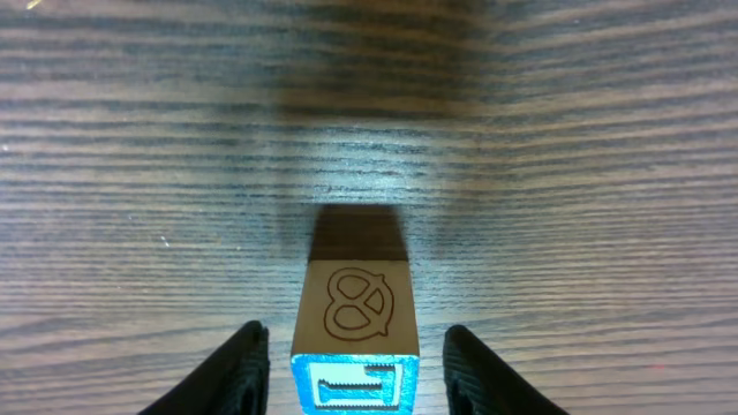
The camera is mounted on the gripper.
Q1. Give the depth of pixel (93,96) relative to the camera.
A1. The depth is 0.080 m.

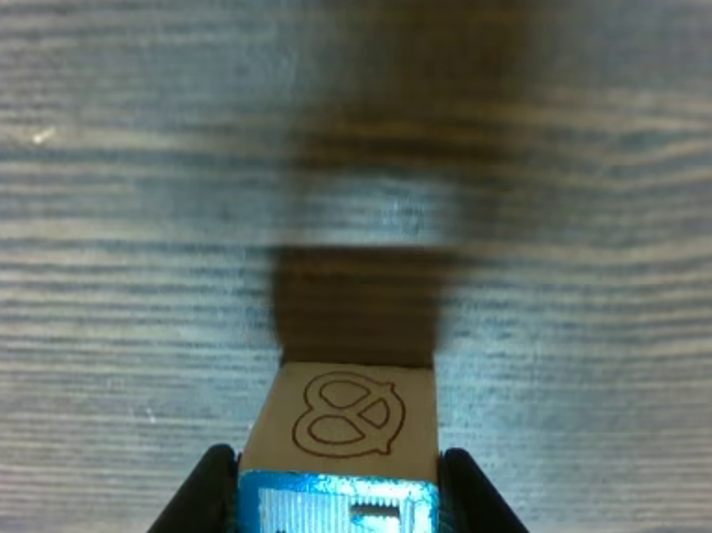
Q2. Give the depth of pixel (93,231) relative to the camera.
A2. The depth is 0.102 m.

